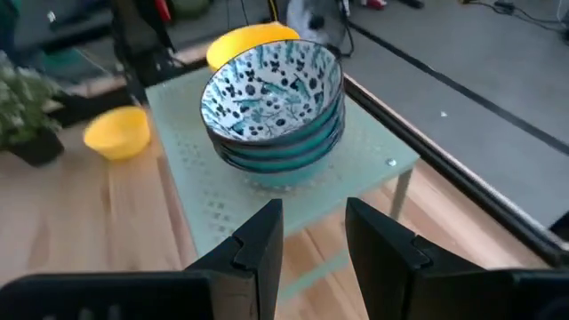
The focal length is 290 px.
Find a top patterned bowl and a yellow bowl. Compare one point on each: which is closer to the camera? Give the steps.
Top patterned bowl: at (269, 92), depth ≈ 28.4 cm
Yellow bowl: at (117, 132), depth ≈ 59.6 cm
Compare the depths: 28.4 < 59.6
Answer: top patterned bowl
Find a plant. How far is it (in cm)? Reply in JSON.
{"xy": [28, 90], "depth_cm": 49.3}
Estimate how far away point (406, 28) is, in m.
2.667
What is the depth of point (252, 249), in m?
0.067
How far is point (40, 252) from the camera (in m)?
0.443
